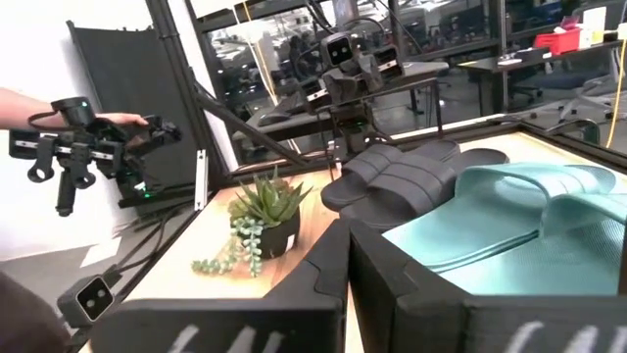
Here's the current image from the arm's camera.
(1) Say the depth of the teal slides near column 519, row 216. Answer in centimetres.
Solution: 29.8
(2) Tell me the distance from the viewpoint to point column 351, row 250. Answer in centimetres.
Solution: 8.5
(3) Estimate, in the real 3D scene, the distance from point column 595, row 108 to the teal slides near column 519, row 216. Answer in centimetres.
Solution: 376.3
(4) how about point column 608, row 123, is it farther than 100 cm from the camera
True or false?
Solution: True
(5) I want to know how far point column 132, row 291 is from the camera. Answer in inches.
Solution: 18.0
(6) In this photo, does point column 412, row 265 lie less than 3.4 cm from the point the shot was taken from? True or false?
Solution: False
